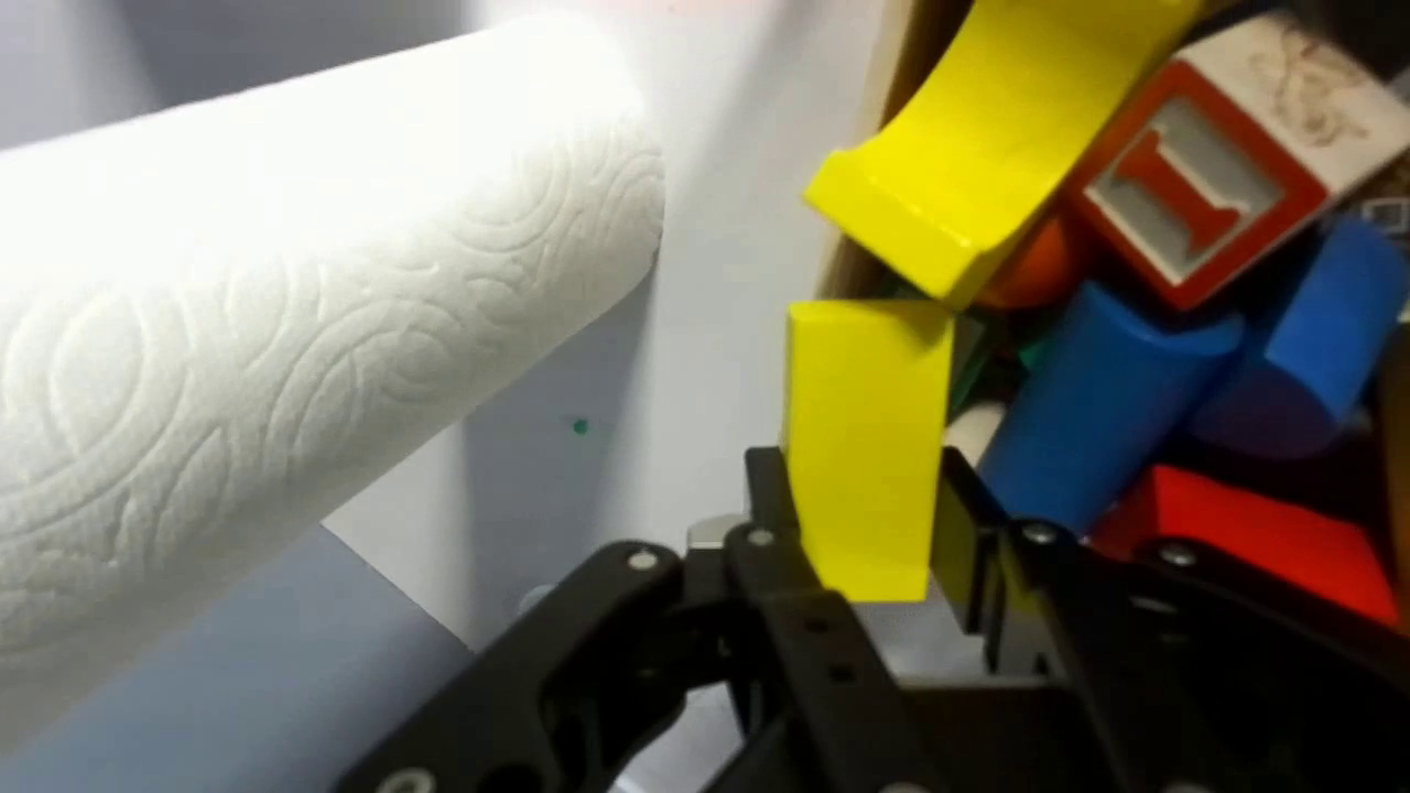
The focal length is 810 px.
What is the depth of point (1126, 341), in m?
0.143
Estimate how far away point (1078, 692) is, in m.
0.086
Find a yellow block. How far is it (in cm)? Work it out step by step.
Pixel: (865, 441)
Edge pixels: (864, 602), (872, 301)
Span in the image = sqrt((872 - 864)**2 + (602 - 301)**2) = 301 px
Actual span ~ 6.4 cm
Distance = focal length * actual span / span in the image = 810 * 6.4 / 301 = 17.2 cm
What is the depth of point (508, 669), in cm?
9.6
